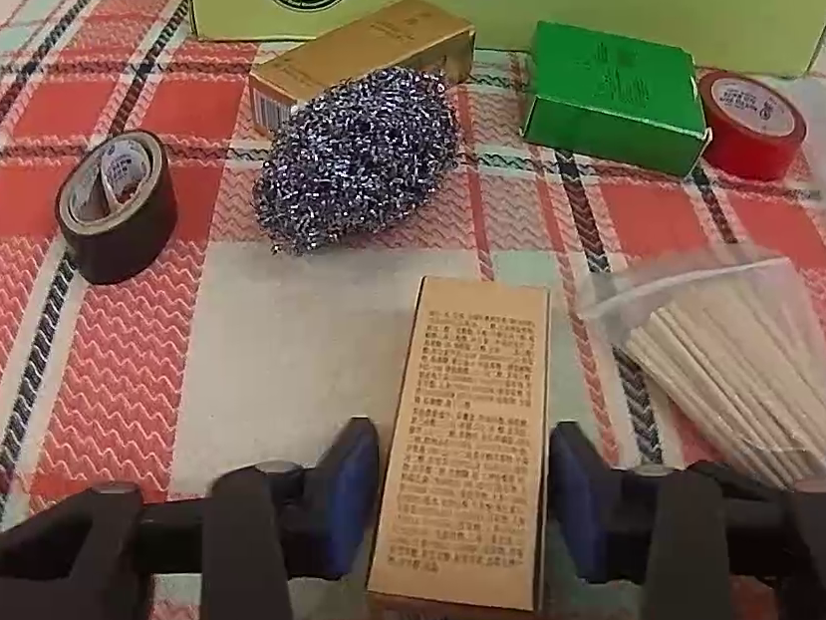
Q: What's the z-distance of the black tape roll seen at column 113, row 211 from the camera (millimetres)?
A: About 187 mm.
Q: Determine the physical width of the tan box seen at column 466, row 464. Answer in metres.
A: Something like 0.029 m.
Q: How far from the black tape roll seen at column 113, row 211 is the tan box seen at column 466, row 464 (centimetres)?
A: I'd say 12.2 cm.
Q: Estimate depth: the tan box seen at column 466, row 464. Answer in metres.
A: Roughly 0.132 m.
